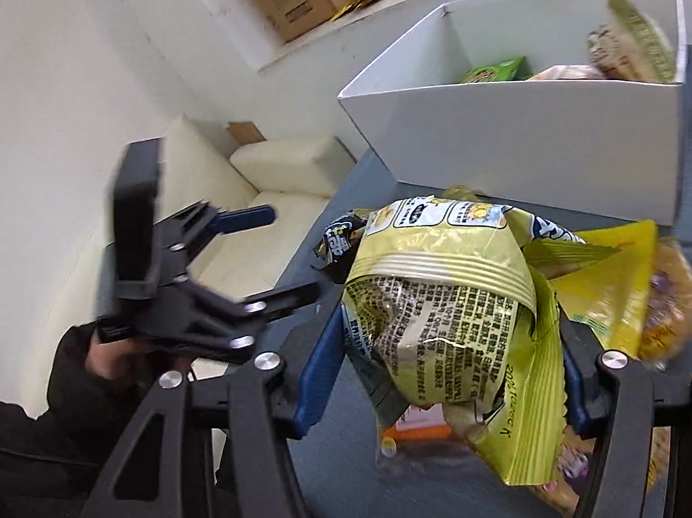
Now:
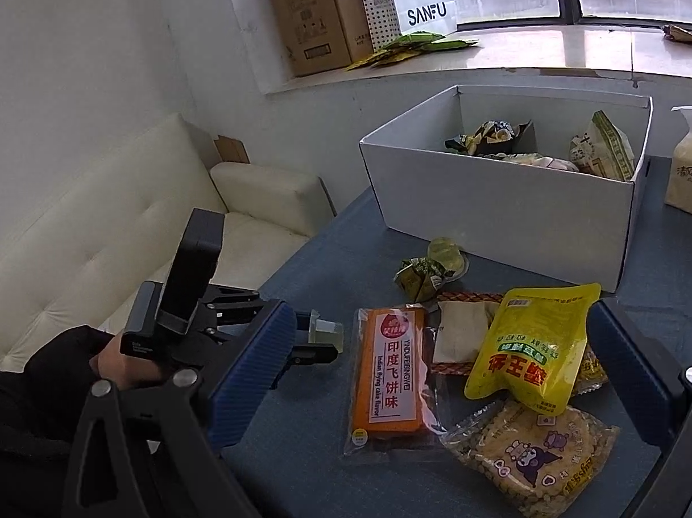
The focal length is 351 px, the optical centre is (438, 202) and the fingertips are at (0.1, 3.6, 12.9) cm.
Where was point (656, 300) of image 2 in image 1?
out of view
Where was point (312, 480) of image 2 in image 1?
[350, 494]
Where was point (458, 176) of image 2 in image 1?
[463, 111]
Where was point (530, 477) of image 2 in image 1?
[580, 491]
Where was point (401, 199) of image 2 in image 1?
[404, 149]
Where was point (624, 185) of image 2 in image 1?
[667, 89]
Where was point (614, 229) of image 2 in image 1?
[662, 147]
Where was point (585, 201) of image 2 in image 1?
[620, 116]
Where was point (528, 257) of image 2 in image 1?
[563, 193]
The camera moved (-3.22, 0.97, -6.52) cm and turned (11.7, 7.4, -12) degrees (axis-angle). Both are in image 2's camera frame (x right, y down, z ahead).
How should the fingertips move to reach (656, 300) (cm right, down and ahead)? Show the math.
Same point in image 1: out of view, so can't triangulate
Estimated depth ≈ 26.3 cm
Right of the camera ≈ 19.8 cm
Down from the camera ≈ 8.9 cm
From the fingertips = (right, down, depth) − fingertips = (19.8, 8.9, 26.3) − (0.1, 3.6, 12.9) = (19.7, 5.3, 13.4) cm
Is that point where the fingertips would close? no
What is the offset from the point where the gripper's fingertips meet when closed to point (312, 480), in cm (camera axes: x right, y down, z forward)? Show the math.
Same point in image 1: (350, 494)
Lens distortion: too large to triangulate
Estimated depth ≈ 18.6 cm
Right of the camera ≈ -9.3 cm
Down from the camera ≈ 20.7 cm
From the fingertips = (right, down, depth) − fingertips = (-9.3, 20.7, 18.6) − (0.1, 3.6, 12.9) = (-9.4, 17.1, 5.7) cm
Is that point where the fingertips would close? no
